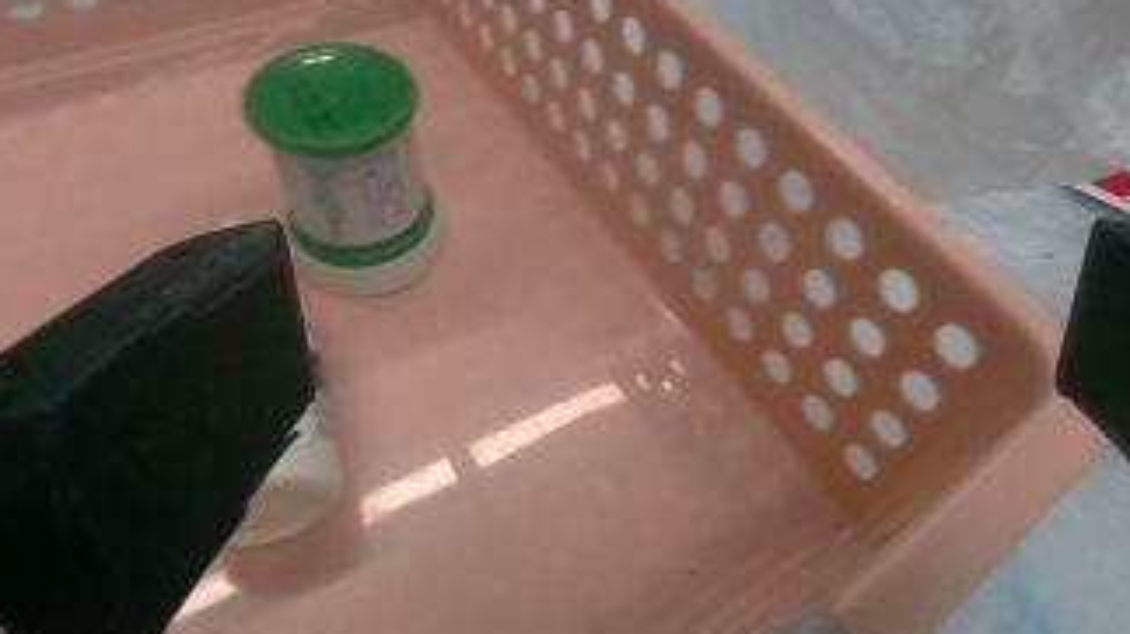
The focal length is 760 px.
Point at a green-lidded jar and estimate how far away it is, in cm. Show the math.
Location: (334, 92)
Edges: (324, 47), (361, 293)
Apparent size = √((361 - 324)² + (293 - 47)²) = 249 px
Physical size ≈ 6.3 cm
Depth = focal length · physical size / apparent size = 760 · 6.3 / 249 = 19.2 cm
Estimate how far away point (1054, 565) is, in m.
0.190
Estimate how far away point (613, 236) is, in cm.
22.9
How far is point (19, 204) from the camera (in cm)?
21.5
